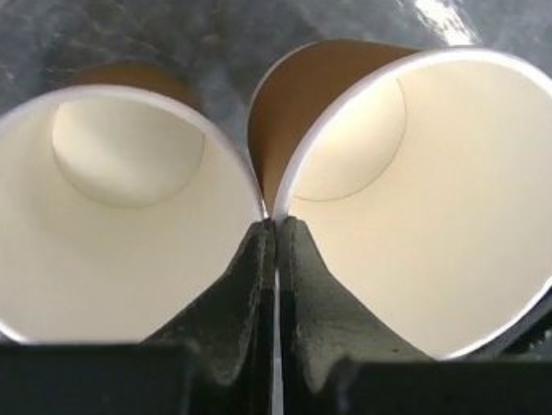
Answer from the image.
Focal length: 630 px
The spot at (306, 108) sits 6.1 inches from the camera.
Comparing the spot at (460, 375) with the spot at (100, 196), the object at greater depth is the spot at (100, 196).
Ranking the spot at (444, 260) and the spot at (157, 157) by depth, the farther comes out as the spot at (157, 157).
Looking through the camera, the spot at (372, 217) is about 8.9 inches away.
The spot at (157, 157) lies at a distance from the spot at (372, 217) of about 3.5 inches.
